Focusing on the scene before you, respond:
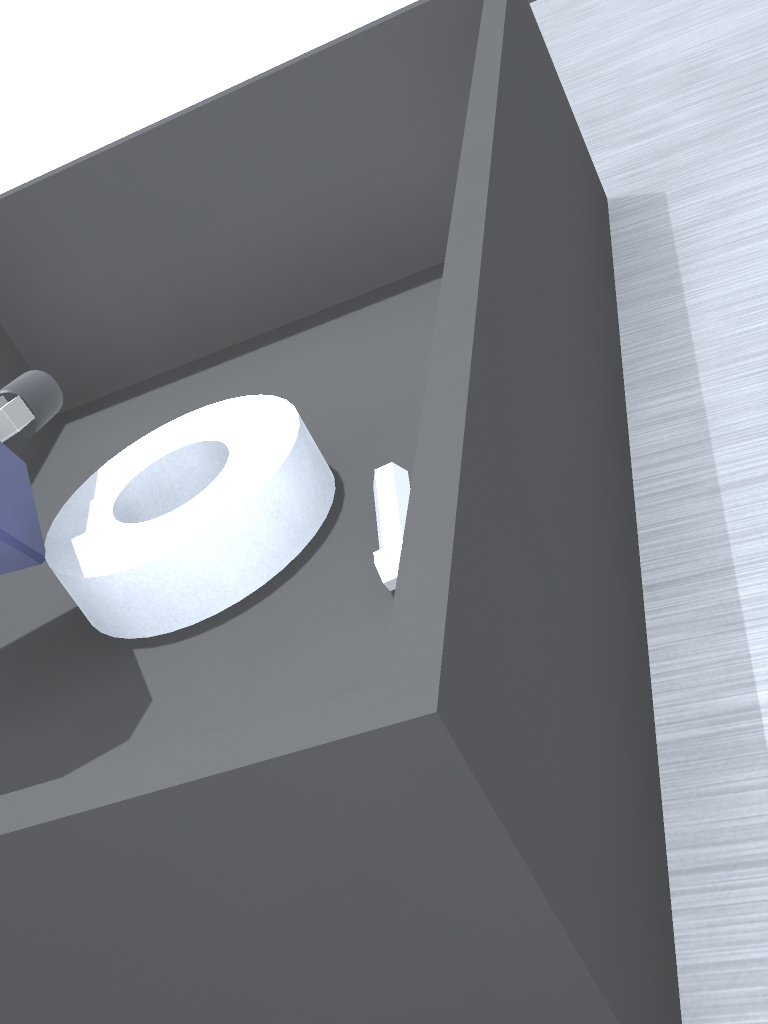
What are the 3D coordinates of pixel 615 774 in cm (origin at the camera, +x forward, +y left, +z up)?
(18.8, -3.2, -3.6)

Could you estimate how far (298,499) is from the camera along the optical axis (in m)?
0.316

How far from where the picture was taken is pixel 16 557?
0.315 m

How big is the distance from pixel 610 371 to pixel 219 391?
0.495ft

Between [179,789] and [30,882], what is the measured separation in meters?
0.024

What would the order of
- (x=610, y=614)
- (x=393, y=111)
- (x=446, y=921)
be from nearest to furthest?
(x=446, y=921), (x=610, y=614), (x=393, y=111)

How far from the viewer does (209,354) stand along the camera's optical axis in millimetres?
446

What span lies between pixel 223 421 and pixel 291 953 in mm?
210

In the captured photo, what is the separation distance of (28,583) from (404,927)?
24.3cm

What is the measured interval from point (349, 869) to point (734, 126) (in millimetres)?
327

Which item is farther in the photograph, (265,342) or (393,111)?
(265,342)

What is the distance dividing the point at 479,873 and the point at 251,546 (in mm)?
174

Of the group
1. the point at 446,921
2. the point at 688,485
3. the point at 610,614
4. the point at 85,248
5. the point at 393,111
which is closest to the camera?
the point at 446,921

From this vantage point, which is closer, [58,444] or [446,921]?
[446,921]

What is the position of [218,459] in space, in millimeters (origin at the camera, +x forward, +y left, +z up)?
(345, 41, 13)

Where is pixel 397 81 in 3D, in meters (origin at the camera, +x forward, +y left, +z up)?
(0.390, -0.004, 0.122)

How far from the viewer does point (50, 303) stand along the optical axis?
44.1cm

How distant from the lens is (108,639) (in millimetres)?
324

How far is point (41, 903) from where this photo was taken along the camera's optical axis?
0.150m

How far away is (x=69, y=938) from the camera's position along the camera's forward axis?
15.3 cm

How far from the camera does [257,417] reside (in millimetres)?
339

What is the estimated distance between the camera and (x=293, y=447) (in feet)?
1.041
